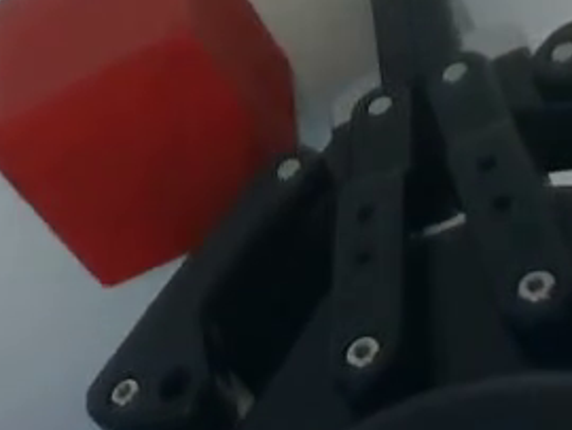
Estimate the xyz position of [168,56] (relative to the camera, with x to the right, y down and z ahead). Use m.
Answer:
(-0.022, -0.029, 0.237)

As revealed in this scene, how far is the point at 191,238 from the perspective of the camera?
0.27 metres

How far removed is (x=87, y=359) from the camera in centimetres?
36.7

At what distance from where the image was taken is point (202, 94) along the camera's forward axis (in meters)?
0.24

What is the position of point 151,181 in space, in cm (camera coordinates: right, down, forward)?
(-2.7, -0.7, 25.6)

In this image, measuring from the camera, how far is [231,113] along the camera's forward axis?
0.25m

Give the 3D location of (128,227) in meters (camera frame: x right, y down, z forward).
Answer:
(-0.032, 0.003, 0.263)

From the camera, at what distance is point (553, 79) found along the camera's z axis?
18.7 centimetres

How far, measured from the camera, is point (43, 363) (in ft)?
1.20

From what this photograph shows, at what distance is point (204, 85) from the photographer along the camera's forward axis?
24.1 centimetres

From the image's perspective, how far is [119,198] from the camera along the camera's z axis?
0.847ft

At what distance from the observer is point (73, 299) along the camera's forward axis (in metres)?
0.35
